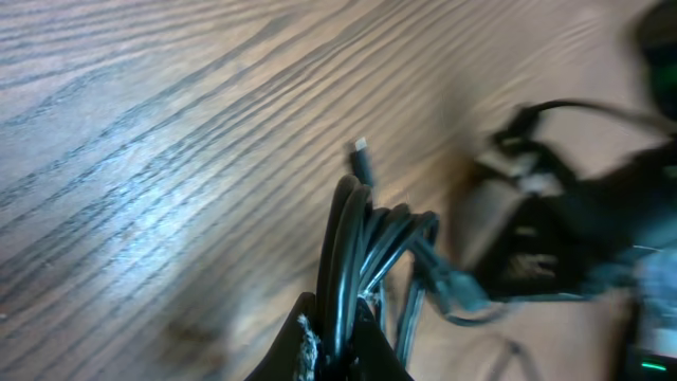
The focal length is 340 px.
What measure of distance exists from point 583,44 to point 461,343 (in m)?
0.55

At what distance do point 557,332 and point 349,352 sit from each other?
1.205 ft

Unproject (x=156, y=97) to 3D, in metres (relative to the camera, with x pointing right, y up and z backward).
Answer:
(-0.079, 0.040, -0.148)

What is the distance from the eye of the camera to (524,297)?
21.7 centimetres

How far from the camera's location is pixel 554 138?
0.42 meters

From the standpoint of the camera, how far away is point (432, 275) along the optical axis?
173 millimetres

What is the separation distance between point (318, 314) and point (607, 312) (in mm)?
520

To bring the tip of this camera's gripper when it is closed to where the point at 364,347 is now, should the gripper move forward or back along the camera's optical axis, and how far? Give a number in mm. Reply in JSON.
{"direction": "back", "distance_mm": 30}

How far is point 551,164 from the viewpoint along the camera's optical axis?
0.711 feet

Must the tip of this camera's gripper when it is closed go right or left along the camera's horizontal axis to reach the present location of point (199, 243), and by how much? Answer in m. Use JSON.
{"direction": "left", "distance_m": 0.060}

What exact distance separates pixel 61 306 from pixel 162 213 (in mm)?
46

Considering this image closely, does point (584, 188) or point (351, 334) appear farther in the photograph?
point (584, 188)

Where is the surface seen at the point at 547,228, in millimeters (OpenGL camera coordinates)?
(131, -23, -214)

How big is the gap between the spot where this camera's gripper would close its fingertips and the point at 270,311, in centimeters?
8.1

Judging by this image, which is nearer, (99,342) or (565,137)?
(99,342)

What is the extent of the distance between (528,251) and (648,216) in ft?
0.21

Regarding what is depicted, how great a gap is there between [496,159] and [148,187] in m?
0.23

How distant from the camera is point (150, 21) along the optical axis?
0.15 meters

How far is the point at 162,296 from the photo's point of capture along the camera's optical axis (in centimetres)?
13.9

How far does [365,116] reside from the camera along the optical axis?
0.22 m

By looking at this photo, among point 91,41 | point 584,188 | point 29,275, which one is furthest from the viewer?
point 584,188

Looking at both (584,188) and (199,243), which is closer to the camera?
(199,243)

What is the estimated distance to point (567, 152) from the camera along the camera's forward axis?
17.20 inches

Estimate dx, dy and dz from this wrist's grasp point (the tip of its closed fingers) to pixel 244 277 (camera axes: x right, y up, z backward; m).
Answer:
(-0.043, -0.007, -0.065)

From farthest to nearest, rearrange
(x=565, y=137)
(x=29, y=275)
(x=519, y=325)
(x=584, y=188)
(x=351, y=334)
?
(x=565, y=137)
(x=519, y=325)
(x=584, y=188)
(x=29, y=275)
(x=351, y=334)

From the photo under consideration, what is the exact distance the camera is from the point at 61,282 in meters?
0.12

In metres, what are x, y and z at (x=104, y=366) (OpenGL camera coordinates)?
(-0.086, -0.064, -0.124)
